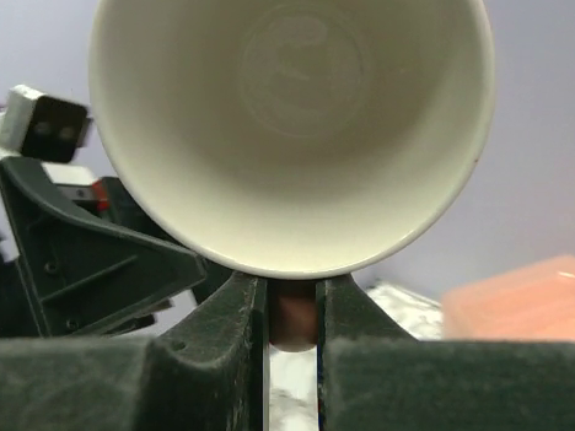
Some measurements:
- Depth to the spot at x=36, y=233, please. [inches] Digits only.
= 9.7
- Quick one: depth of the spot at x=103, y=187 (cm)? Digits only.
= 32.0
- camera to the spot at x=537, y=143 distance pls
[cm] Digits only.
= 61.2
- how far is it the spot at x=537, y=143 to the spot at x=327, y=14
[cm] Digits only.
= 57.7
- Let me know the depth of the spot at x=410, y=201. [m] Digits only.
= 0.109
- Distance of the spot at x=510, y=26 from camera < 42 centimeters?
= nope
